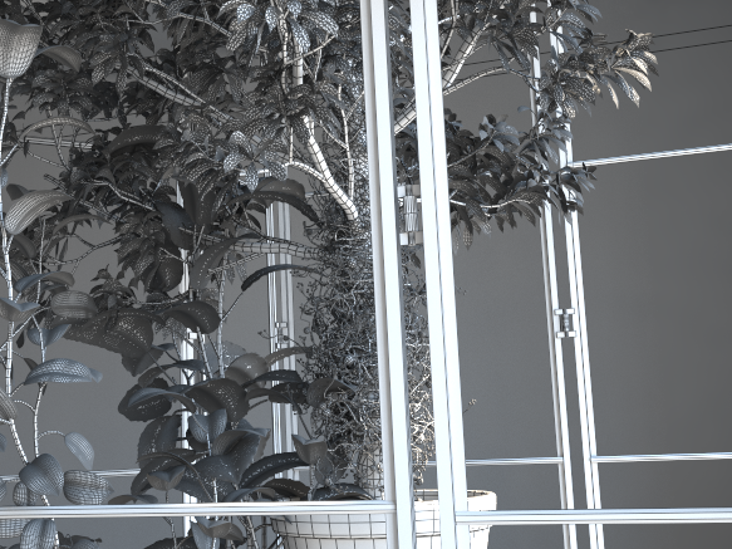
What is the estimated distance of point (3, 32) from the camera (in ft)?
6.68

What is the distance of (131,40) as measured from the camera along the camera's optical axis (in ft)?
8.80

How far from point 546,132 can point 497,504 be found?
4438mm

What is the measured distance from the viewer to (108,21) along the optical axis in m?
2.71

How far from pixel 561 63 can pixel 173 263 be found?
1410mm

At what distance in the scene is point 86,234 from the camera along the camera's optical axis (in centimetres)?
885

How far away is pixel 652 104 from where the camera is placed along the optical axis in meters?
7.71

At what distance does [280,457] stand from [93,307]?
656 millimetres

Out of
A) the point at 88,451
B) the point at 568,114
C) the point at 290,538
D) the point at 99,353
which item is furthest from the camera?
the point at 99,353

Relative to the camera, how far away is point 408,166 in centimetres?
371

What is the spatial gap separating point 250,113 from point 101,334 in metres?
1.07

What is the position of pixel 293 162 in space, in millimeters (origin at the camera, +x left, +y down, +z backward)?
(171, -262, -2596)

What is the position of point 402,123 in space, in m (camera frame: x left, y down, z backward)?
(-0.09, -0.40, -2.92)

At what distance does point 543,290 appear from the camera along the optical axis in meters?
7.77

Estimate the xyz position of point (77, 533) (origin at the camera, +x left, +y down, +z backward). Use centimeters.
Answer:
(224, 200, -855)

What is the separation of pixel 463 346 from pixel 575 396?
2.72ft

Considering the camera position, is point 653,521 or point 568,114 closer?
point 653,521

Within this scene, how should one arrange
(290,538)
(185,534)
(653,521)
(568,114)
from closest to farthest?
(653,521)
(568,114)
(290,538)
(185,534)

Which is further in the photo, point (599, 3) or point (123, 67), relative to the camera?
point (599, 3)

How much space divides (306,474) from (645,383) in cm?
245

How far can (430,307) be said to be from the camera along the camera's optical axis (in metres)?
1.95

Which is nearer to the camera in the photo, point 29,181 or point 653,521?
point 653,521

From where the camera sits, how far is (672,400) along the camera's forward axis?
7.45 meters
